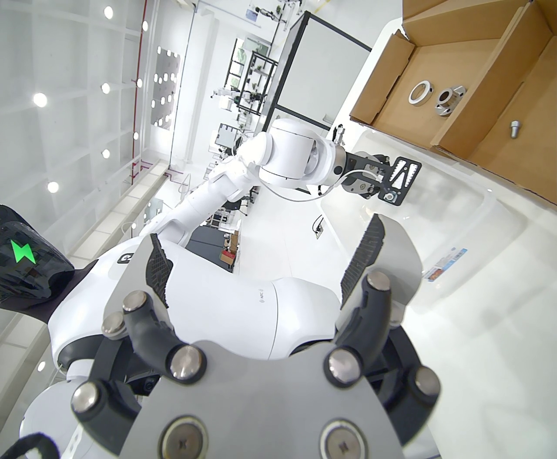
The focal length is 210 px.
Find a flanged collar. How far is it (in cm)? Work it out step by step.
Pixel: (448, 100)
Edge pixels: (438, 114), (457, 86)
Span in the image = √((457 − 438)² + (114 − 86)²) = 34 px
True span ≈ 5.5 cm
Depth = focal length × true span ÷ span in the image = 210 × 5.5 ÷ 34 = 34.0 cm
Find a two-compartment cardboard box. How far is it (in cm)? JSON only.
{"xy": [374, 100], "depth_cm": 52.6}
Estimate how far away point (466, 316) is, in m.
0.257
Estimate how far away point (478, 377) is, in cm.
22.2
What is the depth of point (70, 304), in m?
0.375
